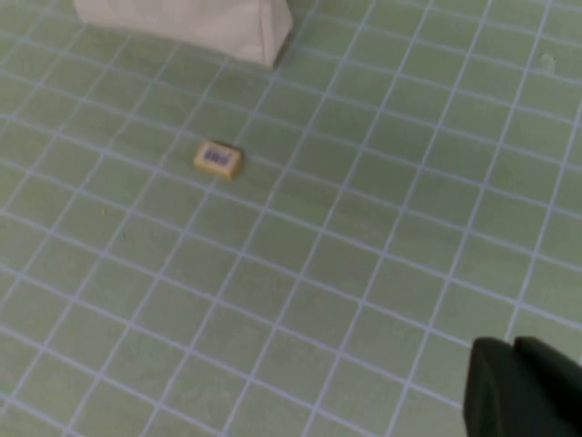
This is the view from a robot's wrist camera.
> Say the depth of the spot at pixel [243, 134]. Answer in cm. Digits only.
46
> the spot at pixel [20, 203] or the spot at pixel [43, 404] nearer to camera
spot at pixel [43, 404]
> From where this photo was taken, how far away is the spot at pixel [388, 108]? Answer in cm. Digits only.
46
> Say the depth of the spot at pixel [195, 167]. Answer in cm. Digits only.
45
